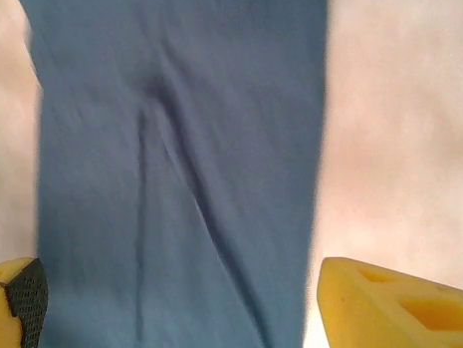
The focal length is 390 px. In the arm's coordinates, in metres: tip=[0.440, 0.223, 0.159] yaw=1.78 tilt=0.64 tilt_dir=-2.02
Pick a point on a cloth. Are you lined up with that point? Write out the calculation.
Cloth: at (173, 0)
Going straight down, the gripper lands at: (314, 173)
Error right in the picture ≈ -0.092 m
Error up in the picture ≈ 0.109 m
Picture right, in the arm's axes = (cos(yaw), sin(yaw)) = (cos(1.78), sin(1.78)) = (-0.208, 0.978)
Picture up, in the arm's axes = (-sin(yaw), cos(yaw)) = (-0.978, -0.208)
Move = error right × picture right + error up × picture up = -0.092 × (-0.208, 0.978) + 0.109 × (-0.978, -0.208) = (-0.087, -0.113) m
Goal = tip + move = (0.440, 0.223) + (-0.087, -0.113) = (0.353, 0.110) m
Length of the move = √((-0.087)² + (-0.113)²) = 0.143 m
Lined up (within 0.02 m)? 0.143 ≥ 0.02, so no
